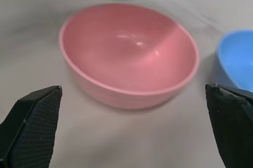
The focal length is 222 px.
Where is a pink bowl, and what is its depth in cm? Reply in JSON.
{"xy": [127, 62], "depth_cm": 25.8}
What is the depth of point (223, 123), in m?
0.083
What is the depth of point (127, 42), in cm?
26.9
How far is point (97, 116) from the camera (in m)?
0.203
